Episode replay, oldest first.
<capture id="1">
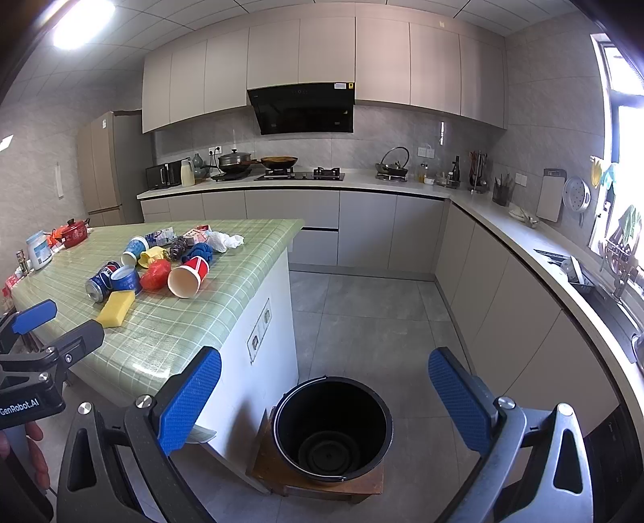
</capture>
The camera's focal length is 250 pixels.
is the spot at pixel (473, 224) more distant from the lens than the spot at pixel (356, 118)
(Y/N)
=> N
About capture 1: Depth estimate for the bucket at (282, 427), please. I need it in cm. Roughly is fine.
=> approx. 45 centimeters
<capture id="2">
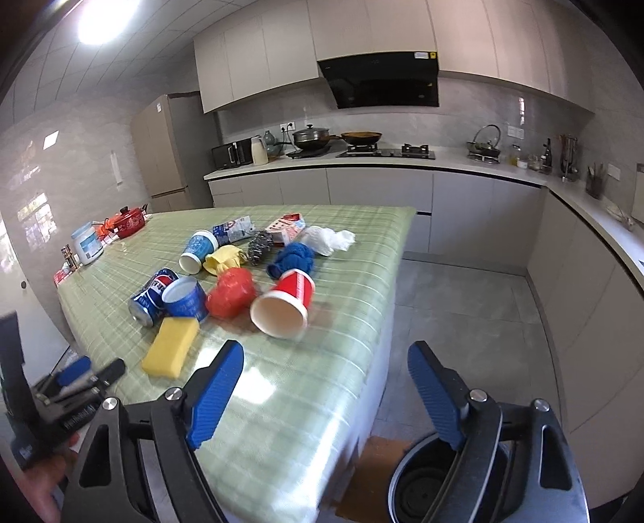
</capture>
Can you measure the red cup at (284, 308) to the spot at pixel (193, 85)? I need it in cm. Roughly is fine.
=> approx. 312 centimeters
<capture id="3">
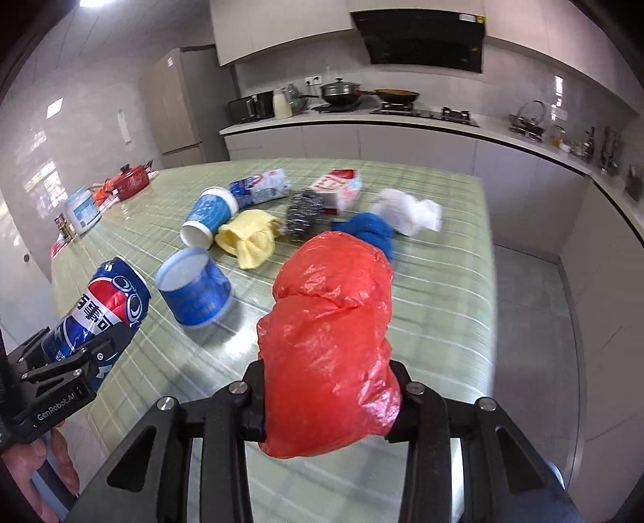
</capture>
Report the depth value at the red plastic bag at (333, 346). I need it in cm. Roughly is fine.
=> approx. 8 centimeters
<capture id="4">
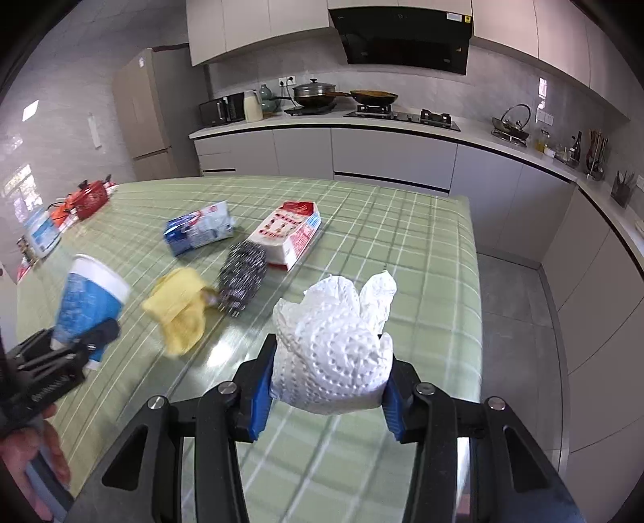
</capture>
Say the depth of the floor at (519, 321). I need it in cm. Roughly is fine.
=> approx. 110 centimeters
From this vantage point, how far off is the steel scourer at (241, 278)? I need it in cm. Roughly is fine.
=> approx. 23 centimeters
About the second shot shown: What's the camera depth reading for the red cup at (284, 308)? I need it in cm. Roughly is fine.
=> approx. 29 centimeters
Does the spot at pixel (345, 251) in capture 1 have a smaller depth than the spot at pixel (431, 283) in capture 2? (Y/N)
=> N
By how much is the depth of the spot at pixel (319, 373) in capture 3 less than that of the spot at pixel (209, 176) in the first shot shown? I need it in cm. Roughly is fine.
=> 214 centimeters
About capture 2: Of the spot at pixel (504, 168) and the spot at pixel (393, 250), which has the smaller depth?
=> the spot at pixel (393, 250)
